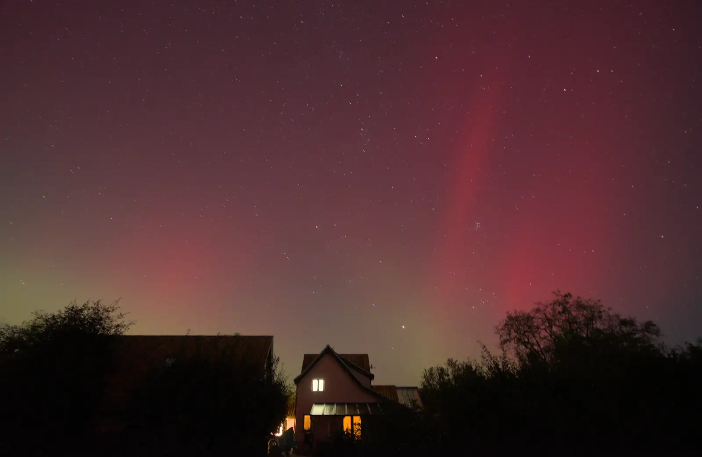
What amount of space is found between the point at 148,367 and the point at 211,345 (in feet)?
23.4

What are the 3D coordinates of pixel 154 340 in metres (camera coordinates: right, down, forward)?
(-20.00, 11.37, 38.62)

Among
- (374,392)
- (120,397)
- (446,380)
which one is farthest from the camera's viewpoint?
(374,392)

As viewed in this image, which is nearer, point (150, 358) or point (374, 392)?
point (150, 358)

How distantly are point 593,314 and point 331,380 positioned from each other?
96.3 ft

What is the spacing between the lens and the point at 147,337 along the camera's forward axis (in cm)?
3916

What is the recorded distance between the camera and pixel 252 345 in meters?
37.4

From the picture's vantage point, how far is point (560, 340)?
37062mm

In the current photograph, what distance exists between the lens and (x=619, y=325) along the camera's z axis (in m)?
39.2

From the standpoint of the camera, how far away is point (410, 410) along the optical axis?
20.6 meters

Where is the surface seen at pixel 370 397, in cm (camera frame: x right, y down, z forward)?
(216, 1864, 4206)

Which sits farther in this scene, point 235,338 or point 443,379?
point 235,338

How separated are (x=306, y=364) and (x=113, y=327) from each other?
1020 inches

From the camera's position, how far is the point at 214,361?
65.0 ft

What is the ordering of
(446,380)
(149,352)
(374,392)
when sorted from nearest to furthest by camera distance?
(446,380) → (149,352) → (374,392)

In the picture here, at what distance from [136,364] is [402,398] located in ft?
111

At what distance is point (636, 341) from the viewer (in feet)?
113

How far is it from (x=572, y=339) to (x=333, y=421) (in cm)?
2455

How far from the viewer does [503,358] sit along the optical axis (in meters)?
19.3

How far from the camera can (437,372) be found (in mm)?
21719

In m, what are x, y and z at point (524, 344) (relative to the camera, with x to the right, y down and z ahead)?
(19.50, 13.07, 42.72)

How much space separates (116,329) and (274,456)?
1554 cm
